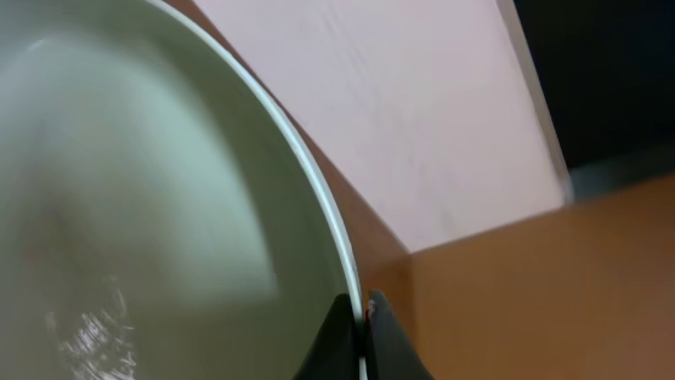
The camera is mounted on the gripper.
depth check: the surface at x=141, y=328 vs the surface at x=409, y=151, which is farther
The surface at x=409, y=151 is farther.
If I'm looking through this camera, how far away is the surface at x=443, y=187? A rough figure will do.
786 millimeters or so.
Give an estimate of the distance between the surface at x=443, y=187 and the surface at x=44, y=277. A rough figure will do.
approx 717 millimeters
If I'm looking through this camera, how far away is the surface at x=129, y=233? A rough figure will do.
Approximately 134 millimeters.
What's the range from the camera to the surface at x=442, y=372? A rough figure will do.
715 millimeters, roughly.
